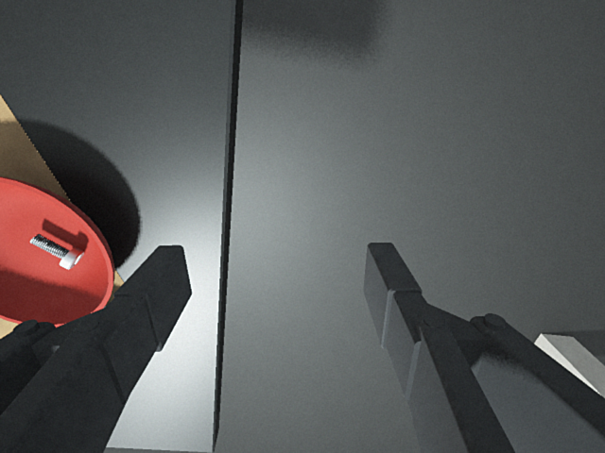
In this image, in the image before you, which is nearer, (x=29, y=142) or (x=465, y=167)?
(x=29, y=142)

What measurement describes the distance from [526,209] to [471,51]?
1.882 ft

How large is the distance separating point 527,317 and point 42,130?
1.629 meters

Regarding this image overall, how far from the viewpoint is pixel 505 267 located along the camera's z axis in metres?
1.152

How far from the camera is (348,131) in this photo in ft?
2.981

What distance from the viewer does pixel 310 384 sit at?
1.419m

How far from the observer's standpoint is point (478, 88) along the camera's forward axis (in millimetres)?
866

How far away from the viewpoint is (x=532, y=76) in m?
0.857

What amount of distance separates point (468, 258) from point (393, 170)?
18.80 inches

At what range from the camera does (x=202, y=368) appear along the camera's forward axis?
0.925 feet

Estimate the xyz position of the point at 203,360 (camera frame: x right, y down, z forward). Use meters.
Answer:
(-0.092, 0.125, 0.277)

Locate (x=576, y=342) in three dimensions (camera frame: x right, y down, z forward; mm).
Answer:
(1195, 505, 1298)

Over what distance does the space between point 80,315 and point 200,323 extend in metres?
0.086

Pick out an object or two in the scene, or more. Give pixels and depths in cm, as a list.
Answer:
- bolt (59, 251): 20.5 cm
- bowl (40, 271): 22.4 cm

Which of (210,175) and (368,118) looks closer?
(210,175)

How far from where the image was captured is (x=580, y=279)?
3.906 feet

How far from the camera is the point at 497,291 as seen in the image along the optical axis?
120.3cm

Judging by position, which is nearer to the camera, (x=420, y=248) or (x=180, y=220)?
(x=180, y=220)
